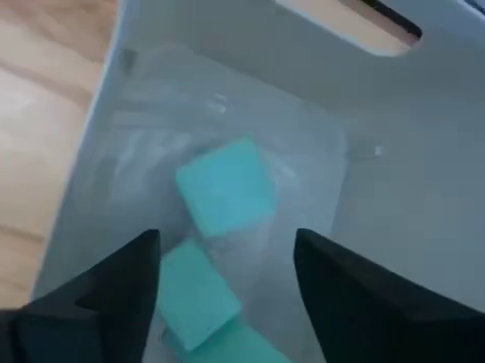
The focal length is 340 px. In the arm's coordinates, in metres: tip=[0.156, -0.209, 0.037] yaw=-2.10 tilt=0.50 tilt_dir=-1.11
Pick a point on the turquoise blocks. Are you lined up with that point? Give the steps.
Turquoise blocks: at (221, 191)
Spot straight below the gripper: (187, 232)
Error right in the picture ≈ 0.007 m
Error up in the picture ≈ 0.018 m
Picture right, in the arm's axes = (cos(yaw), sin(yaw)) = (cos(-2.10), sin(-2.10)) = (-0.505, -0.863)
Picture up, in the arm's axes = (-sin(yaw), cos(yaw)) = (0.863, -0.505)
Move = error right × picture right + error up × picture up = 0.007 × (-0.505, -0.863) + 0.018 × (0.863, -0.505) = (0.012, -0.015) m
Goal = tip + move = (0.156, -0.209) + (0.012, -0.015) = (0.168, -0.224) m
Length of the move = √(0.012² + (-0.015)²) = 0.019 m
Lined up (within 0.02 m)? 0.019 < 0.02, so yes
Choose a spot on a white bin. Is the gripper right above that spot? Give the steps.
White bin: at (425, 166)
Spot straight below the gripper: (187, 232)
Error right in the picture ≈ 0.104 m
Error up in the picture ≈ 0.031 m
Picture right, in the arm's axes = (cos(yaw), sin(yaw)) = (cos(-2.10), sin(-2.10)) = (-0.505, -0.863)
Picture up, in the arm's axes = (-sin(yaw), cos(yaw)) = (0.863, -0.505)
Move = error right × picture right + error up × picture up = 0.104 × (-0.505, -0.863) + 0.031 × (0.863, -0.505) = (-0.026, -0.105) m
Goal = tip + move = (0.156, -0.209) + (-0.026, -0.105) = (0.130, -0.314) m
Length of the move = √((-0.026)² + (-0.105)²) = 0.108 m
Lined up (within 0.02 m)? 0.108 ≥ 0.02, so no
